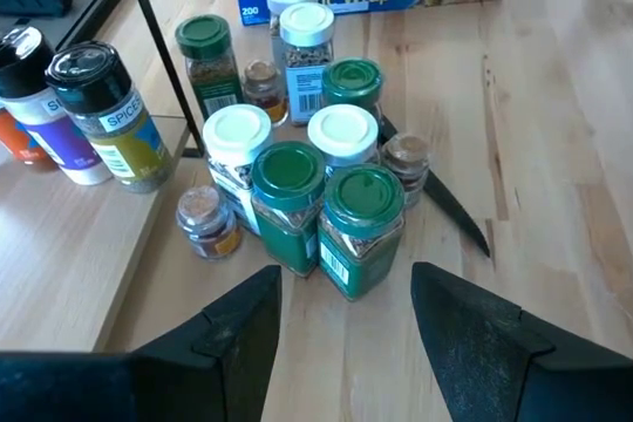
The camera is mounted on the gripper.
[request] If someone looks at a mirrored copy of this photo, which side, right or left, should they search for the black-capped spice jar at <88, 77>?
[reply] Right.
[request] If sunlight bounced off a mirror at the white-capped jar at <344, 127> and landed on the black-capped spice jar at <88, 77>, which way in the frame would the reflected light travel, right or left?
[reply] Left.
